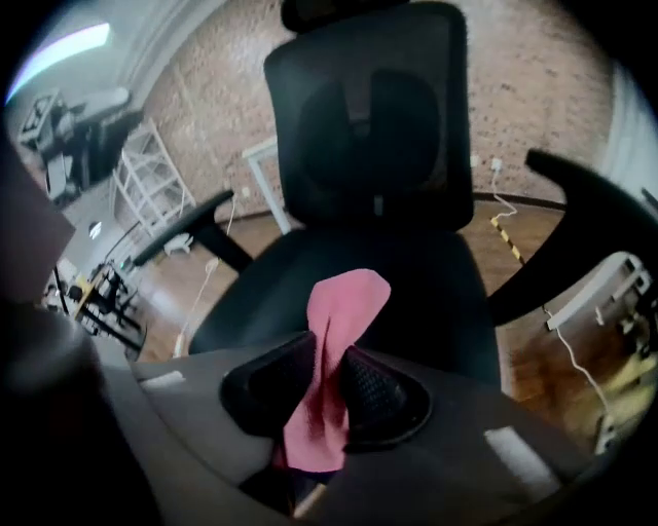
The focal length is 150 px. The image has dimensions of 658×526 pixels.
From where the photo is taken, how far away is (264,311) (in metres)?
0.244

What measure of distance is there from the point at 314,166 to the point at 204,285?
1.483 metres

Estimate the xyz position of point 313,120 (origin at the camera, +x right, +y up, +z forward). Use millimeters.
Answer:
(-40, 309, 281)

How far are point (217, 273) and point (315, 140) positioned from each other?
4.750 ft

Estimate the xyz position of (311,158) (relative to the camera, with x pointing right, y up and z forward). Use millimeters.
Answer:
(-46, 233, 328)

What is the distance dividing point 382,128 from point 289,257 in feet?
1.081

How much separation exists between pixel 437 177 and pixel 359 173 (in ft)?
0.522

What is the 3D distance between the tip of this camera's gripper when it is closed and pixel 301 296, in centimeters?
15.5

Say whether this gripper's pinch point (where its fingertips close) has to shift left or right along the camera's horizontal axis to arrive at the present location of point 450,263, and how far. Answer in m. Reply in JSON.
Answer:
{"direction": "right", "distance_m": 0.223}

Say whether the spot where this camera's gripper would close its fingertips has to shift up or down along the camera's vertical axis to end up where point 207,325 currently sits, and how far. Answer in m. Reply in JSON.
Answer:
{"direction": "down", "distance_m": 0.081}

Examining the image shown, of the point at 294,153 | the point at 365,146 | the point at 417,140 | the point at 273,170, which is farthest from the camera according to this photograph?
the point at 273,170

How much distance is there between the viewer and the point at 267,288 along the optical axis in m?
0.282

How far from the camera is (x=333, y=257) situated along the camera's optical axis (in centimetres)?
31.4

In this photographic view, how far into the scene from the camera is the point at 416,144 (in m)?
0.224

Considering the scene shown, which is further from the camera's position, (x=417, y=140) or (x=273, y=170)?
(x=273, y=170)

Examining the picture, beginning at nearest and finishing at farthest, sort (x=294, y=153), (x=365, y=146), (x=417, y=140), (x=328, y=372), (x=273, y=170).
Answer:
(x=328, y=372), (x=417, y=140), (x=365, y=146), (x=294, y=153), (x=273, y=170)

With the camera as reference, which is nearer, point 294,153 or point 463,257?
point 463,257

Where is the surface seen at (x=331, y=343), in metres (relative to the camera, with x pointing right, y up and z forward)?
(0.001, -0.060, 0.098)

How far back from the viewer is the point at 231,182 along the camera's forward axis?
5.032 ft

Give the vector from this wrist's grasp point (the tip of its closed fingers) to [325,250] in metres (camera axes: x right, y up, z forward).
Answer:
(-0.004, 0.068, 0.230)

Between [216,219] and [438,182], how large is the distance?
8.777ft

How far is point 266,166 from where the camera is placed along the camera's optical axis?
4.393ft

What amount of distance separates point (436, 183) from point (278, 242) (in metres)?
0.393

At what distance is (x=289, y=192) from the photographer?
39.6 cm

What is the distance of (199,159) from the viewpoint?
1.338 m

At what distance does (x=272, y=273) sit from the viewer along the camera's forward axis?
31.0 centimetres
